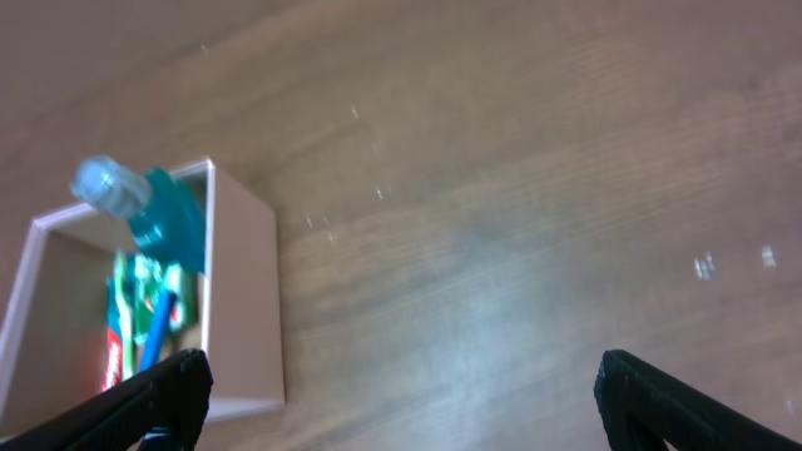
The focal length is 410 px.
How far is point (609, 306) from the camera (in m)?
0.300
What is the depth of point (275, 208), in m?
0.425
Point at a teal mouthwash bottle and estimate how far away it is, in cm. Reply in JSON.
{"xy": [148, 201], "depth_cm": 27.5}
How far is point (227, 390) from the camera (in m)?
0.273
